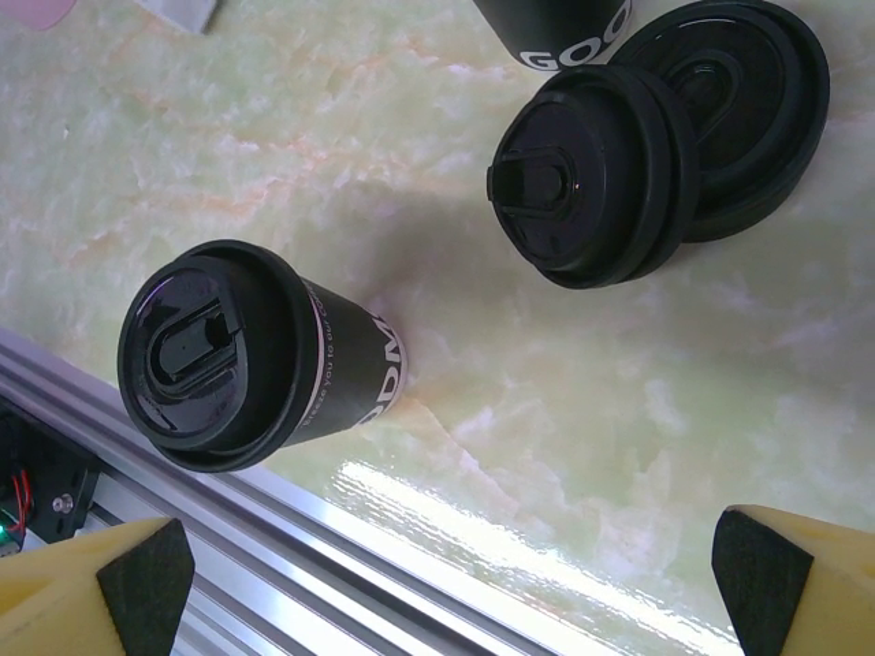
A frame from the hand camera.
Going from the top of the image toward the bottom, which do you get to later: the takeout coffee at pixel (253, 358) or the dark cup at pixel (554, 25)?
the takeout coffee
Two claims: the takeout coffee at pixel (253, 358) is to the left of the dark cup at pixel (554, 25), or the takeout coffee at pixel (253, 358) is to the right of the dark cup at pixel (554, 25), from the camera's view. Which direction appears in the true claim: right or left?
left
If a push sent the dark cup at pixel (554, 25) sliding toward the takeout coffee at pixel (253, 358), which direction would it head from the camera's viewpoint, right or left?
left
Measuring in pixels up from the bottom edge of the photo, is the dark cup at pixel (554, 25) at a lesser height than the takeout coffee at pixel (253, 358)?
no
